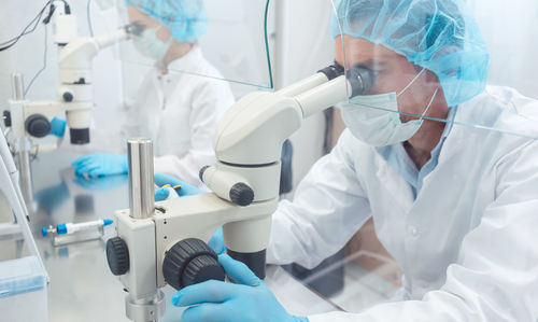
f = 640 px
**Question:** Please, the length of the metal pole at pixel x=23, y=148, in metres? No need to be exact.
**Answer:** 0.3

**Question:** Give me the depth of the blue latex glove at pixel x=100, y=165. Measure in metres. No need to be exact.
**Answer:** 1.7

